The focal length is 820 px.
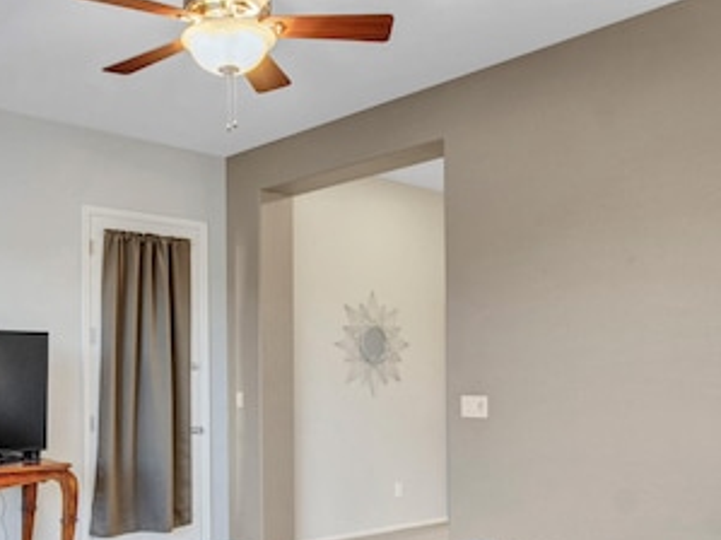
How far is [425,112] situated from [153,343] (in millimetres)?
2153

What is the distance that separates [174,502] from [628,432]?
9.44 feet

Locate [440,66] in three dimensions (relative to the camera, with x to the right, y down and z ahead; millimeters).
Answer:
(365, -984, 4327)

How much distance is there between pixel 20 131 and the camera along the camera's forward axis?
15.5 ft

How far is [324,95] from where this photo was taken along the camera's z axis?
4.65m

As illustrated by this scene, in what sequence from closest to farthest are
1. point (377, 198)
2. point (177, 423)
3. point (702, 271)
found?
1. point (702, 271)
2. point (177, 423)
3. point (377, 198)

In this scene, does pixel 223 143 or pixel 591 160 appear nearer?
pixel 591 160

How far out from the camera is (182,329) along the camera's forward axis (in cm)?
531

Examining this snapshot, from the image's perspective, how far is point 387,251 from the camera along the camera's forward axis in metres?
6.67

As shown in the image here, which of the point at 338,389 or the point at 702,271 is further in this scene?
the point at 338,389

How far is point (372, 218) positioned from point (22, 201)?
110 inches

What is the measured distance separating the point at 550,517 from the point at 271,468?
212cm

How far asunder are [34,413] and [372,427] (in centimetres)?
284

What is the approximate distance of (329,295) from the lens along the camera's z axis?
616 centimetres

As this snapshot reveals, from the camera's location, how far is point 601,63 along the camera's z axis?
4.00 meters

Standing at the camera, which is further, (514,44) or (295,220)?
(295,220)

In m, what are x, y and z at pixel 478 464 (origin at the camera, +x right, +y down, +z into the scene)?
(0.59, 0.99, 4.17)

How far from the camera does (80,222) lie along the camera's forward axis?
4934 millimetres

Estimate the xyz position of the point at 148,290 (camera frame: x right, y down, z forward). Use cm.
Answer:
(-137, 13, 515)

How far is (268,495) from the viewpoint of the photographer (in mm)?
5344

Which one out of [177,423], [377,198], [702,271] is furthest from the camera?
[377,198]

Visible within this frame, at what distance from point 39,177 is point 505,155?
265 centimetres

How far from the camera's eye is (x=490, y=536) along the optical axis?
13.3 ft
